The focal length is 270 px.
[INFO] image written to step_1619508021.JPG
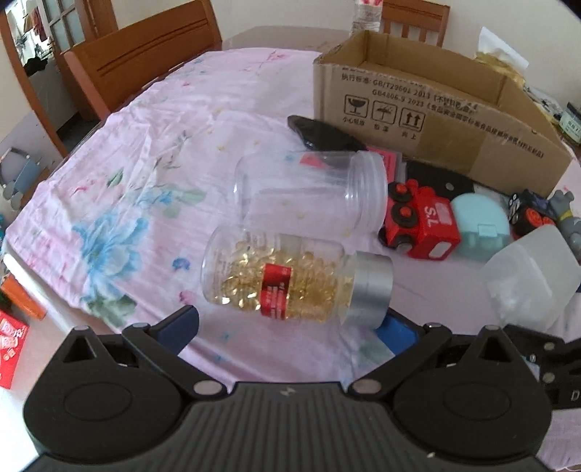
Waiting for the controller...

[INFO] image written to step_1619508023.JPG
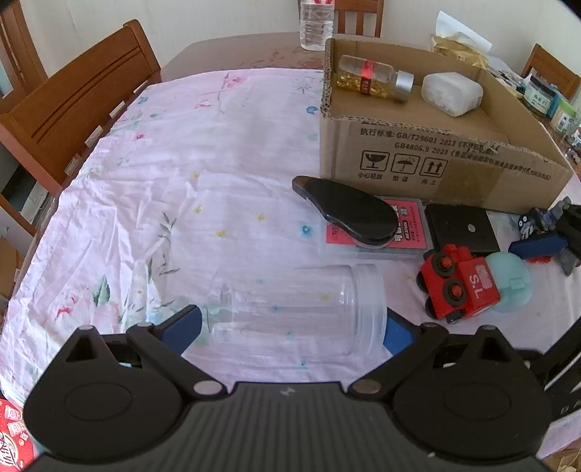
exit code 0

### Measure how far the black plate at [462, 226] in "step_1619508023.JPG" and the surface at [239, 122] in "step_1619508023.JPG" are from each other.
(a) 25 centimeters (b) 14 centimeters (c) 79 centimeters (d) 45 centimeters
a

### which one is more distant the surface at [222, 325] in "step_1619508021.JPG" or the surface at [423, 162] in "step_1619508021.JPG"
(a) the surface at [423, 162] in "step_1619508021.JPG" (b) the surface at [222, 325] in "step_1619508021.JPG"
a

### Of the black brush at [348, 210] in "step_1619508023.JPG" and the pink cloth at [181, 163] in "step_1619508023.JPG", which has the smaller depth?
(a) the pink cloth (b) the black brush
b

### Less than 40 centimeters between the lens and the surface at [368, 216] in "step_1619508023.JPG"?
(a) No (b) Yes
b

